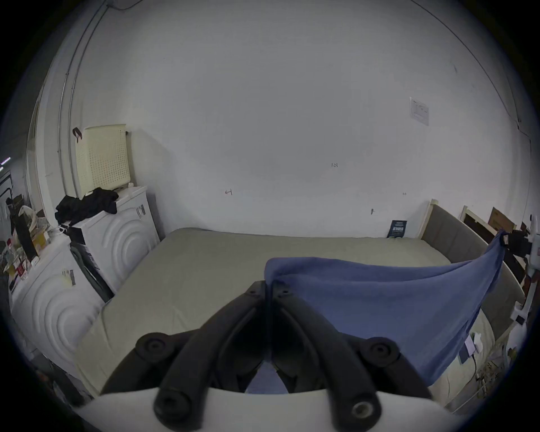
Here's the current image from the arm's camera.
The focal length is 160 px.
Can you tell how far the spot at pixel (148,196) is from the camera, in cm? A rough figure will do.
Looks like 101 centimetres.
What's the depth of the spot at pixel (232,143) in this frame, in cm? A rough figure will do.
About 84 centimetres.
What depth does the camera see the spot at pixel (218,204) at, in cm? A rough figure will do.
Looks like 101 centimetres.
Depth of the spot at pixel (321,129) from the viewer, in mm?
About 775 millimetres.
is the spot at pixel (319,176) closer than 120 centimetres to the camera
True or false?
true
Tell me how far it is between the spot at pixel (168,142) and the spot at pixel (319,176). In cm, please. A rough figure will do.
100 centimetres or so.
